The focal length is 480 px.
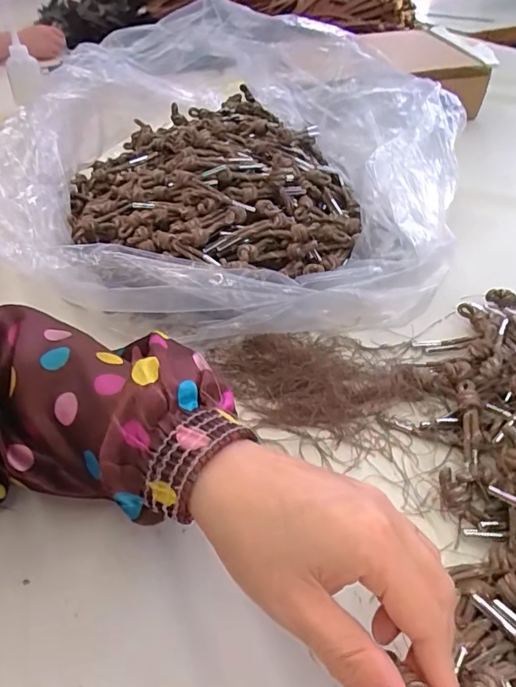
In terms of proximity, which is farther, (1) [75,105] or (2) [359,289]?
(1) [75,105]

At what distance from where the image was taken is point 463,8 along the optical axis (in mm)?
1820

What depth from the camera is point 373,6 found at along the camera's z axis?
47.62 inches

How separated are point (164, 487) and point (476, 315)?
0.330 metres

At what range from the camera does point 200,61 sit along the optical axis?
64.5 centimetres

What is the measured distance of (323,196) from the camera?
1.699ft

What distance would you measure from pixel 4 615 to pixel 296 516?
7.74 inches

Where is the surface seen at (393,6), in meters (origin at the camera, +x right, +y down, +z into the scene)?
(0.361, -0.897, 1.217)

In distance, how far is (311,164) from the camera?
532mm

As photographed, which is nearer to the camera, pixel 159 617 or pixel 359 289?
pixel 159 617

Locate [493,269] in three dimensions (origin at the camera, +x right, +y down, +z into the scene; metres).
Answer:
(0.287, -0.091, 0.575)

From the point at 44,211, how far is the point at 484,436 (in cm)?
43.1

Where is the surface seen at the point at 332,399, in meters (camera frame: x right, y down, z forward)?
(0.057, 0.042, 0.366)

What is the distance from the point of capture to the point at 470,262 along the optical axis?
587 millimetres

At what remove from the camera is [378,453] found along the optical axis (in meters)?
0.346

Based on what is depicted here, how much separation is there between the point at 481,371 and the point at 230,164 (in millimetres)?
308

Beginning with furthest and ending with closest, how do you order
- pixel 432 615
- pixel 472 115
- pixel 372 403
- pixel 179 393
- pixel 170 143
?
1. pixel 472 115
2. pixel 170 143
3. pixel 372 403
4. pixel 179 393
5. pixel 432 615

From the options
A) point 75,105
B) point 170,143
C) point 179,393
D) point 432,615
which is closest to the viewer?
point 432,615

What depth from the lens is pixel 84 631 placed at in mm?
275

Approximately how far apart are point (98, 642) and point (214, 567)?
7.2cm

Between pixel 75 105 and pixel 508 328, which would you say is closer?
pixel 508 328

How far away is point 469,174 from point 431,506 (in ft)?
1.967

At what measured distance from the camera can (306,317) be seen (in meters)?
0.353
